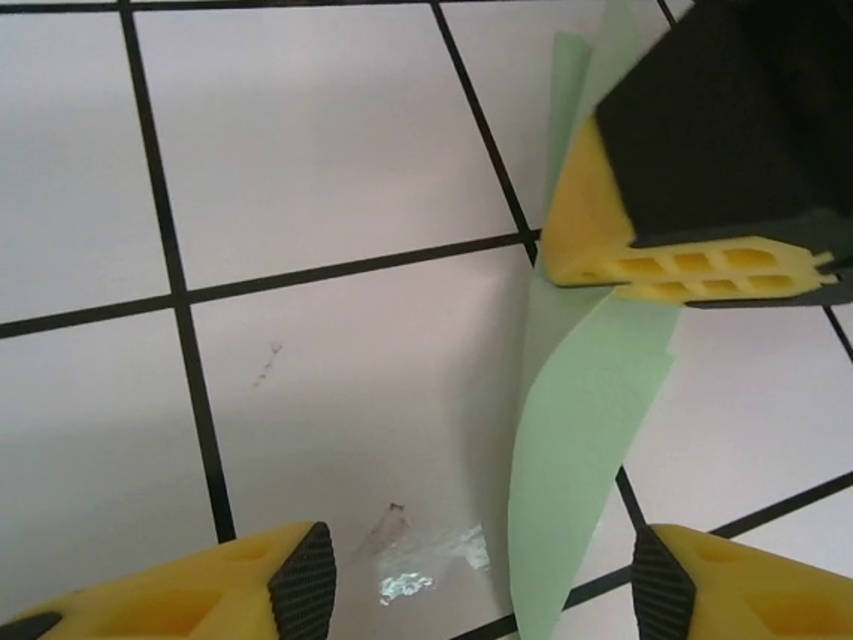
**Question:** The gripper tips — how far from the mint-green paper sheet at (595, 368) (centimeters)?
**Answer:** approximately 8.7 centimeters

